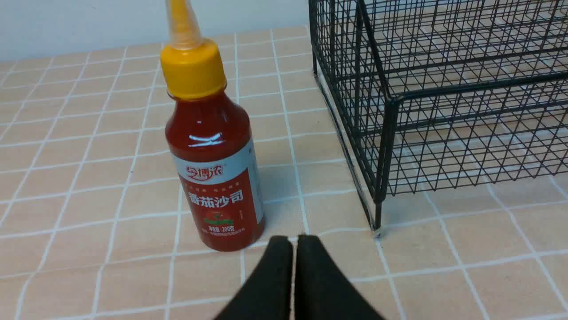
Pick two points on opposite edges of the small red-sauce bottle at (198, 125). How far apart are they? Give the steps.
Real size ~ 4.8 cm
Opposite edges: (165, 131), (249, 118)
Size in the image = sqrt((249 - 165)**2 + (131 - 118)**2) = 85 px
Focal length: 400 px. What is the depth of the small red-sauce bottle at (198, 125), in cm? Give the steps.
Distance from the camera = focal length * real size / size in the image = 400 * 4.8 / 85 = 22.6 cm
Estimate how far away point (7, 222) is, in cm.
32.1
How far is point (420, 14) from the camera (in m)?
0.53
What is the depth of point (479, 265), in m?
0.27
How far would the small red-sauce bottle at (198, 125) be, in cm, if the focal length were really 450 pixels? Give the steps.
Distance from the camera = focal length * real size / size in the image = 450 * 4.8 / 85 = 25.4 cm
